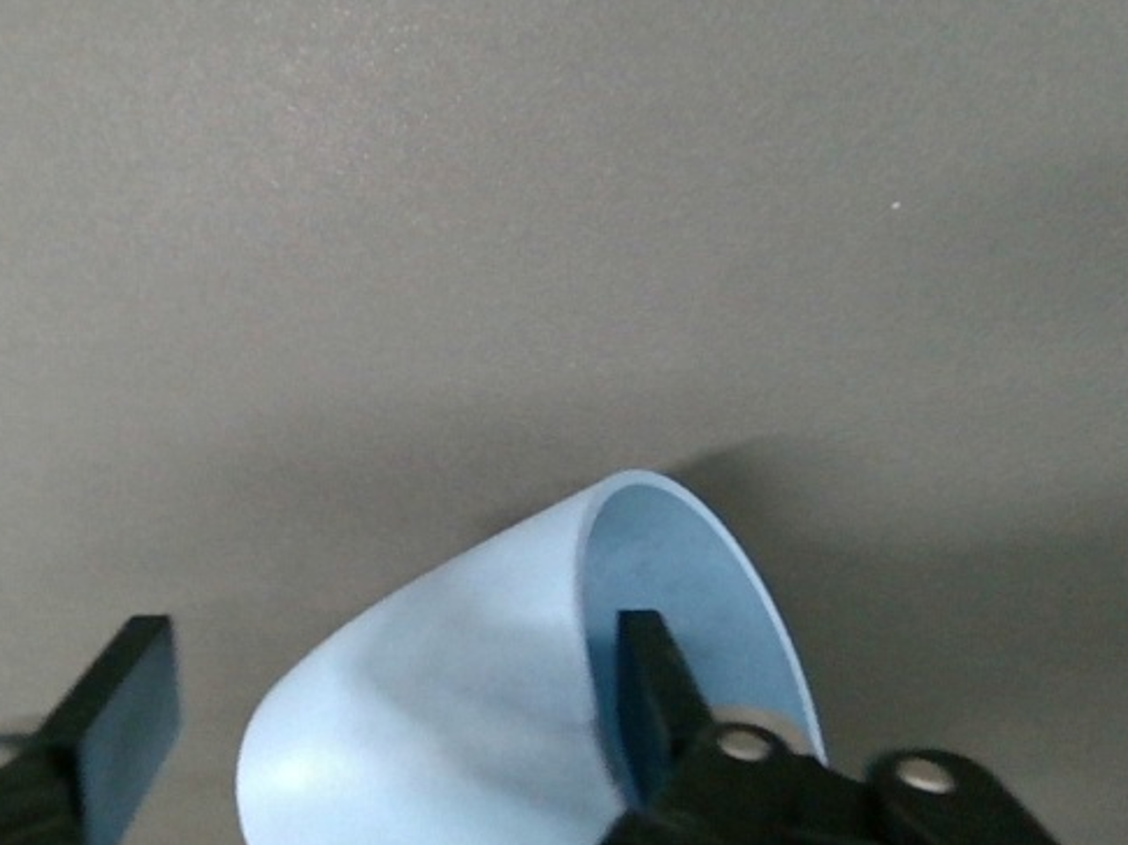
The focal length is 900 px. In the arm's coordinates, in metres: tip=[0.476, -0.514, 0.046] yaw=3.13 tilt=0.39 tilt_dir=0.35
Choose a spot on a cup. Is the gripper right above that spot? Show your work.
Cup: at (470, 702)
Spot straight below the gripper: (398, 682)
Error right in the picture ≈ 0.020 m
Error up in the picture ≈ 0.009 m (measured parallel to the ground, though from here the point appears below the landing spot)
Picture right, in the arm's axes = (cos(yaw), sin(yaw)) = (cos(3.13), sin(3.13)) = (-1.000, 0.012)
Picture up, in the arm's axes = (-sin(yaw), cos(yaw)) = (-0.012, -1.000)
Move = error right × picture right + error up × picture up = 0.020 × (-1.000, 0.012) + 0.009 × (-0.012, -1.000) = (-0.020, -0.009) m
Goal = tip + move = (0.476, -0.514) + (-0.020, -0.009) = (0.456, -0.523) m
Distance to move = √((-0.020)² + (-0.009)²) = 0.022 m
Lined up (within 0.02 m)? 0.022 ≥ 0.02, so no
